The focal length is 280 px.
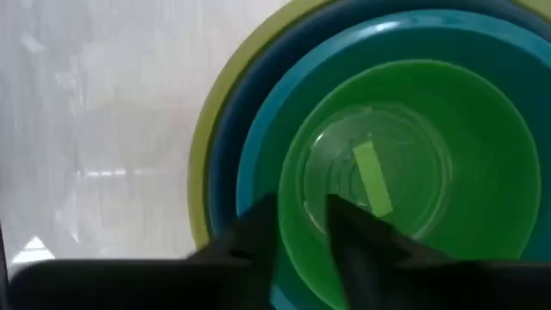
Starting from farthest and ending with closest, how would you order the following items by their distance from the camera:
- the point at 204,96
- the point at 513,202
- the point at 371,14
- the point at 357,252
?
1. the point at 204,96
2. the point at 513,202
3. the point at 371,14
4. the point at 357,252

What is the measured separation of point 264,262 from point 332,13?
0.092 metres

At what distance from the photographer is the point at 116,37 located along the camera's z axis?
208mm

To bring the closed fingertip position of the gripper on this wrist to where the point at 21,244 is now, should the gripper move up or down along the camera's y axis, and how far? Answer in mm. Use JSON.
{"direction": "down", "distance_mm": 50}

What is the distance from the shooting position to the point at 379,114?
0.146 meters

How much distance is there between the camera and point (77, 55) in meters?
0.211

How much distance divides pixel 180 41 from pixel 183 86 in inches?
1.29

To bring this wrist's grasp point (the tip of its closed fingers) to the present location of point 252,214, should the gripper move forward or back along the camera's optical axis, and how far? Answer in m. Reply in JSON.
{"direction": "back", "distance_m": 0.027}

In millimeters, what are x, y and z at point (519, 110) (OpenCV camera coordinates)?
(110, -21, 125)

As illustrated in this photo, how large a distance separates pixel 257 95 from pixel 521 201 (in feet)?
0.430

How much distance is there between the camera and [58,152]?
212 mm

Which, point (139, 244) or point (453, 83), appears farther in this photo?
point (139, 244)

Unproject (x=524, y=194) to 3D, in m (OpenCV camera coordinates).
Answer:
(0.116, 0.018, 0.128)

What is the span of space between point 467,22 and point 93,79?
23.6cm

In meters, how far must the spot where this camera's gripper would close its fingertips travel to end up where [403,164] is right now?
0.072

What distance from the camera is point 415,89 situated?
13.5 centimetres

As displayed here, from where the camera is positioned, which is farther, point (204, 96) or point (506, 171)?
point (204, 96)

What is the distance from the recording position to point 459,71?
0.414ft

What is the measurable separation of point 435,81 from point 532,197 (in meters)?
0.069

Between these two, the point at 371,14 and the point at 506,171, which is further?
the point at 506,171

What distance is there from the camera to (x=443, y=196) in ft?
0.482

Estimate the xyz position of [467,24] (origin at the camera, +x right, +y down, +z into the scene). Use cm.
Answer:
(7.5, -5.2, 10.9)

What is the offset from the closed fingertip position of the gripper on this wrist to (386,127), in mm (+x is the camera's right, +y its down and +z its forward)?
(48, -34, 38)

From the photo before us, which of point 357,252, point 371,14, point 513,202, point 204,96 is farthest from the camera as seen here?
point 204,96

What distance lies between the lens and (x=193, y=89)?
0.665 ft

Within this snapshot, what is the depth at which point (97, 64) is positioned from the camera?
209 millimetres

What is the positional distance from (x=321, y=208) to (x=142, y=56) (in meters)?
0.170
